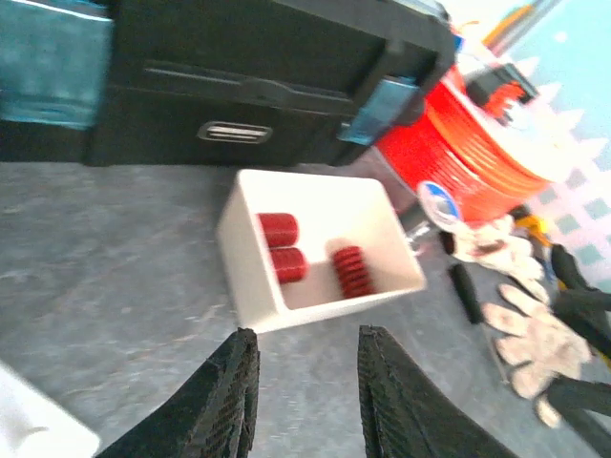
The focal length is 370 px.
Input: I need the actual distance from point (170, 309) to the box at (253, 286), not the on-screen one.
a) 136 millimetres
b) 28 millimetres
c) 62 millimetres
Output: c) 62 millimetres
Input: which is nearer, point (474, 234) or the box at (253, 286)
a) the box at (253, 286)
b) point (474, 234)
Output: a) the box at (253, 286)
Input: Please report the distance between the lens and point (14, 154).
a) 137 millimetres
b) 255 millimetres
Output: b) 255 millimetres
Input: Point (526, 40) and point (149, 136): which one is nearer to the camera?
a) point (149, 136)
b) point (526, 40)
Output: a) point (149, 136)
